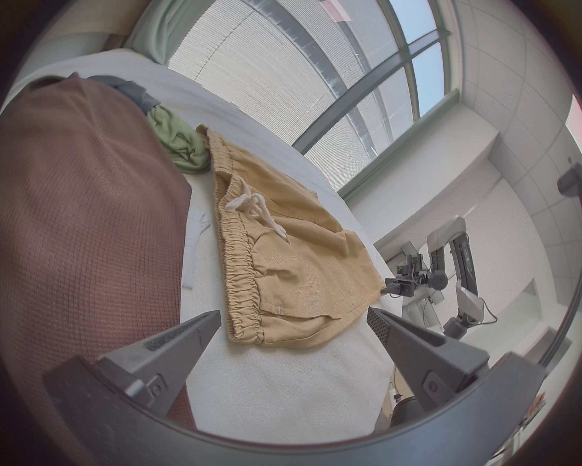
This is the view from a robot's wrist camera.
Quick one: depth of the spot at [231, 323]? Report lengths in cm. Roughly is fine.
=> About 11cm
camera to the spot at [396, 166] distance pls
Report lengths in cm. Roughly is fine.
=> About 182cm
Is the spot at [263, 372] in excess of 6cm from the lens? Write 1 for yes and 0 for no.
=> 1
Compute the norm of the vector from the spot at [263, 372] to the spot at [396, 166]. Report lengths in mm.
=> About 2485mm
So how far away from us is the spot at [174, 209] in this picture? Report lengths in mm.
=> About 121mm
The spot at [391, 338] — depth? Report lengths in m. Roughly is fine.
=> About 0.06m
